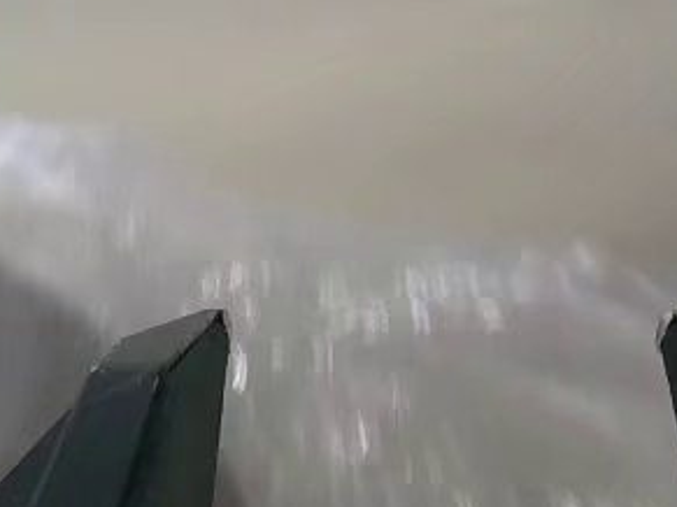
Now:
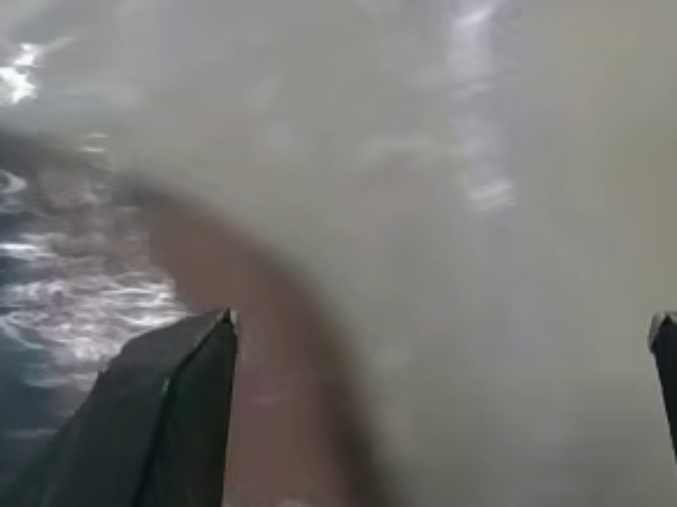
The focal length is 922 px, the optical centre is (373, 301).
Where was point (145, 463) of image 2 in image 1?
on the gripper
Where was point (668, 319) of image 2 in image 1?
on the gripper
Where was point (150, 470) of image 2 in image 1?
on the gripper
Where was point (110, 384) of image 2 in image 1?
on the gripper
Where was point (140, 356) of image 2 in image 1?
on the gripper
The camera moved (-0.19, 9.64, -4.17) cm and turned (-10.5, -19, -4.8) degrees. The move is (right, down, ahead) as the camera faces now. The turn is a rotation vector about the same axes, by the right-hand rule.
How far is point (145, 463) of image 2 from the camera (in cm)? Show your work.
Same point in image 1: it moves with the camera, so can't triangulate
Depth ≈ 6.9 cm
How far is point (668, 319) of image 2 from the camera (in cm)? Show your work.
Same point in image 1: it moves with the camera, so can't triangulate
Depth ≈ 9.8 cm
